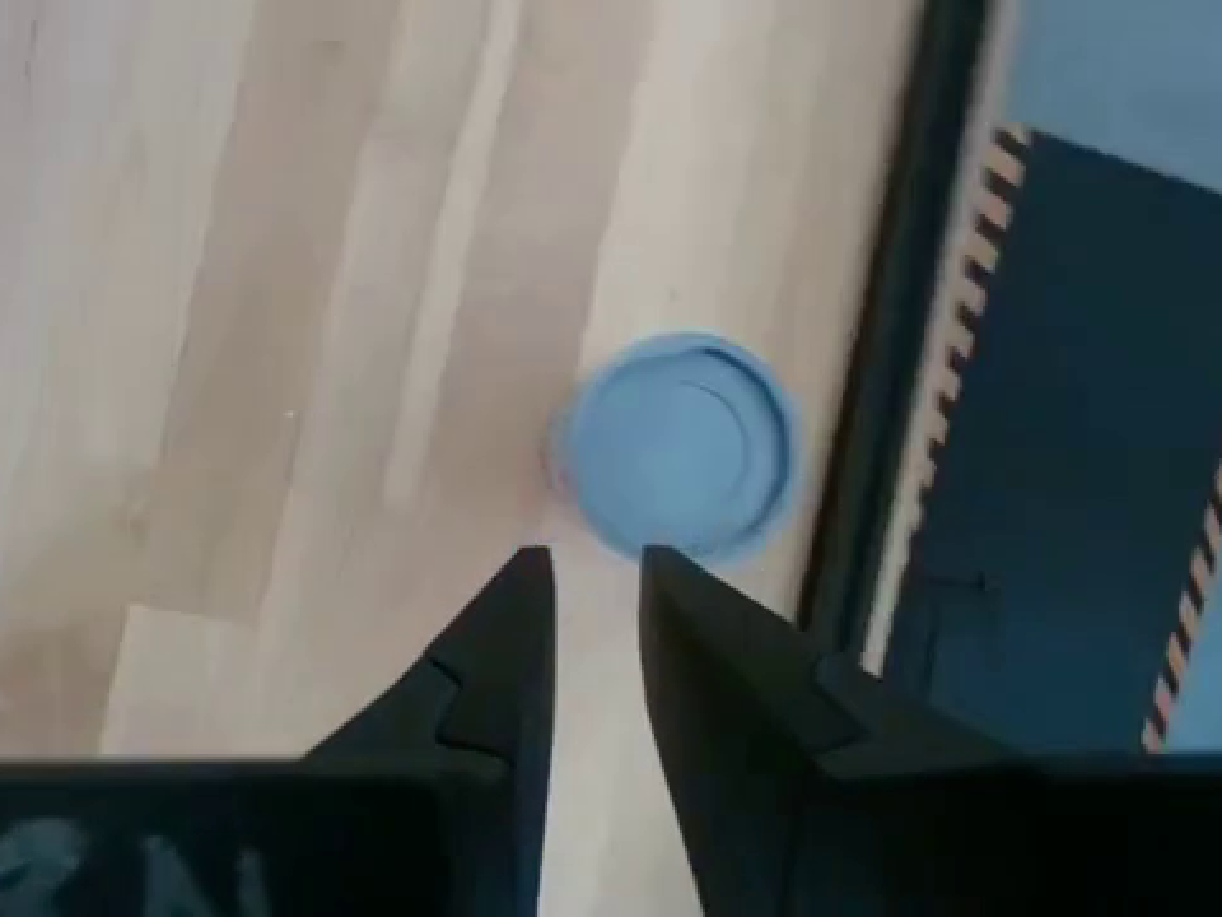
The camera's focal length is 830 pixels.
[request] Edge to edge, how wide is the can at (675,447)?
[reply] 6.2 cm
